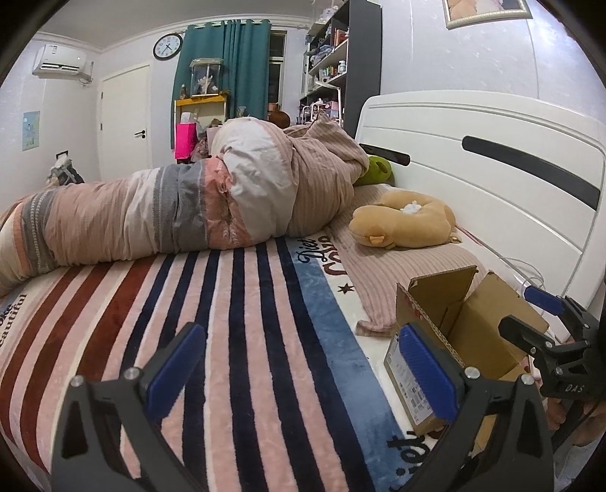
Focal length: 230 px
additional distance pixel (423,125) beyond pixel (314,161) (inches):
6.8
additional distance pixel (200,122) beyond pixel (345,246) (inches):
64.0
additional distance pixel (308,91) beyond pixel (405,157) (inches):
45.5
viewer distance to pixel (203,122) (inches):
89.9
range pixel (405,157) to pixel (345,246) (inches):
24.2
pixel (423,125) to pixel (203,122) straight line (inches):
99.1
